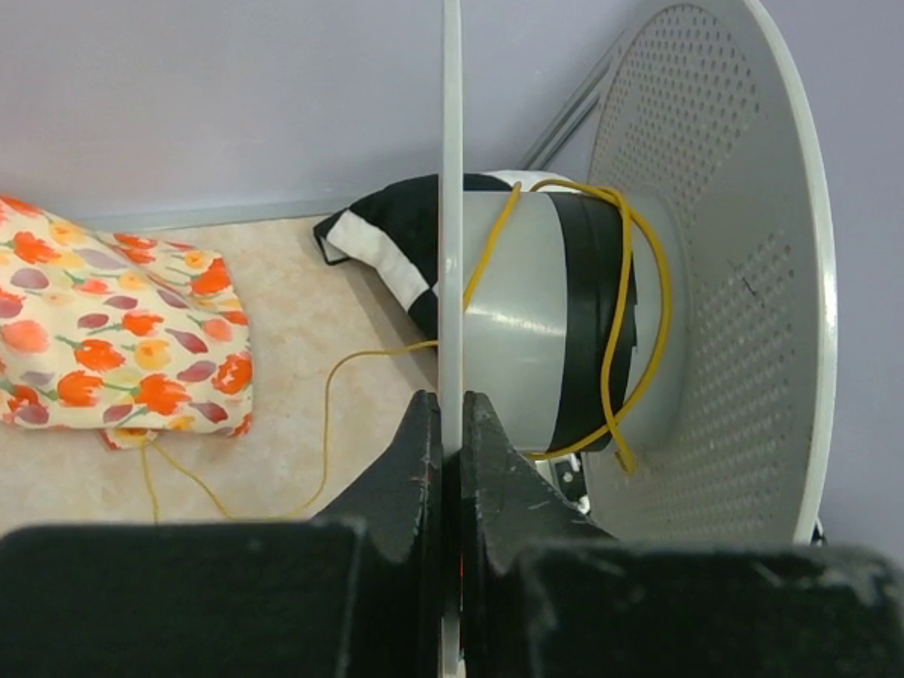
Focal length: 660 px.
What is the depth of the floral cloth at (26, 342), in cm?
55.0
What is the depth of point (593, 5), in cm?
81.0
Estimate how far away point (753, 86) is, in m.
0.130
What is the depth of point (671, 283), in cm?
16.3
